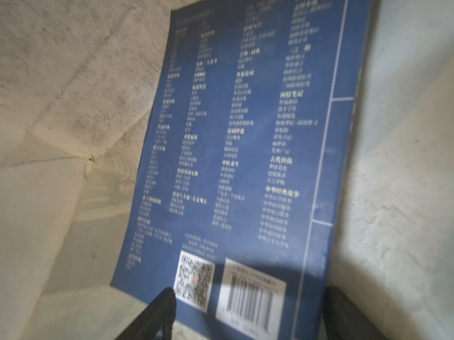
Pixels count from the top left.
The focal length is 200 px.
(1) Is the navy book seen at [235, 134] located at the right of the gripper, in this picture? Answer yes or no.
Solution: No.
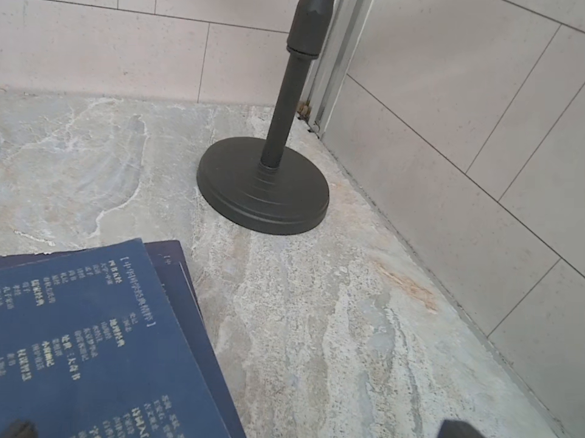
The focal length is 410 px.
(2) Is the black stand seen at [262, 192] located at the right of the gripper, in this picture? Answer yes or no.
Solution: Yes.
